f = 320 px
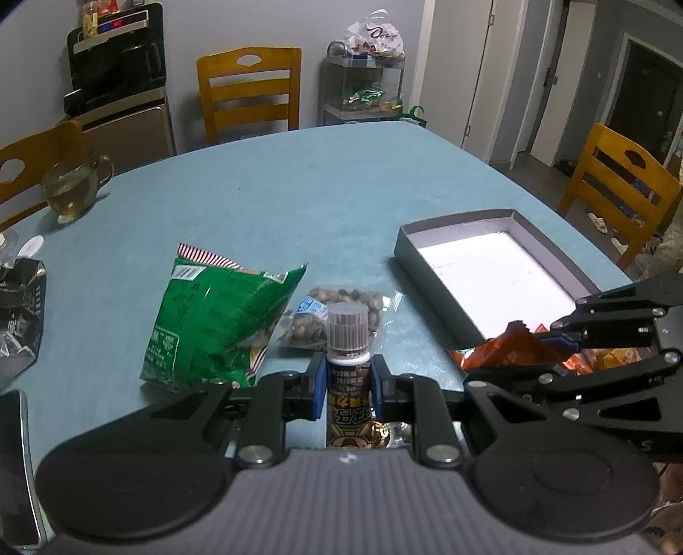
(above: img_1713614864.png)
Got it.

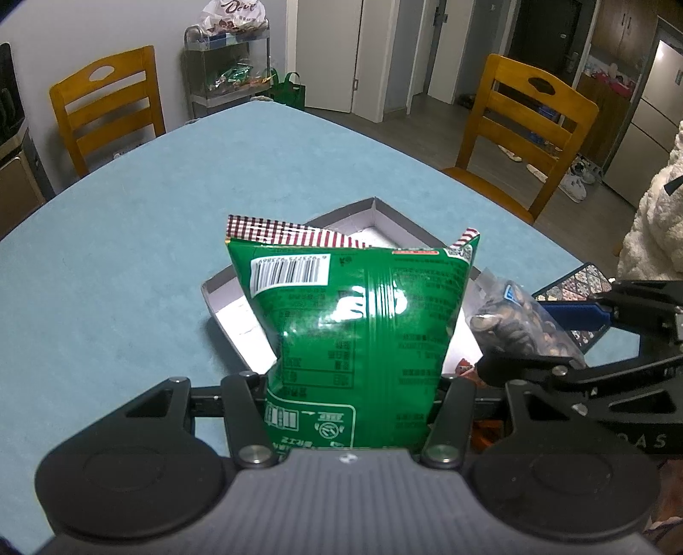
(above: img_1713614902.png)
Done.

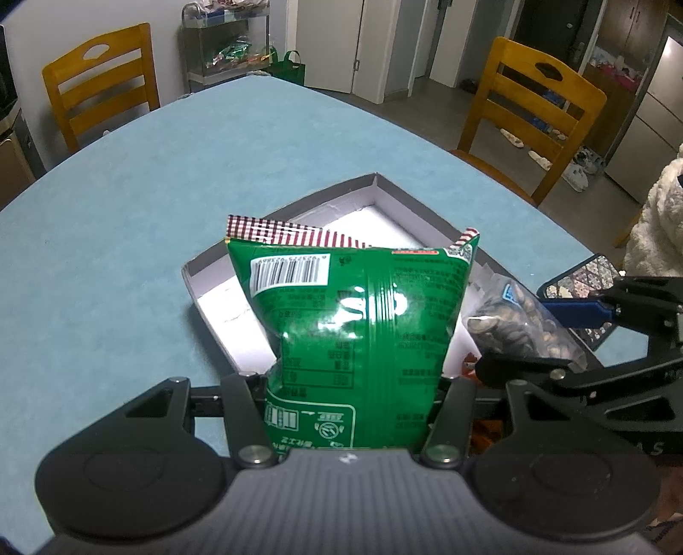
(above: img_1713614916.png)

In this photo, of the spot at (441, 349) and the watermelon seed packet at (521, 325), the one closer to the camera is the spot at (441, 349).
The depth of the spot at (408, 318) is 8.9 cm.
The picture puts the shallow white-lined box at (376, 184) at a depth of 28.0 cm.
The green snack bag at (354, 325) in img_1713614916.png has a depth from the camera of 8.7 cm.
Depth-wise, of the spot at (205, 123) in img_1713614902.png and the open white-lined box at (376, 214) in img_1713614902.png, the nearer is the open white-lined box at (376, 214) in img_1713614902.png.
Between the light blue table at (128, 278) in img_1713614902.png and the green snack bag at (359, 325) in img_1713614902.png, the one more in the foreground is the green snack bag.
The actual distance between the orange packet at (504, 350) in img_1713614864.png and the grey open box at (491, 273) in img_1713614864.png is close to 21.2 cm.
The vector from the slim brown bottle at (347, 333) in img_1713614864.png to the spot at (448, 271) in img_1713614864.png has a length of 23.5 cm.
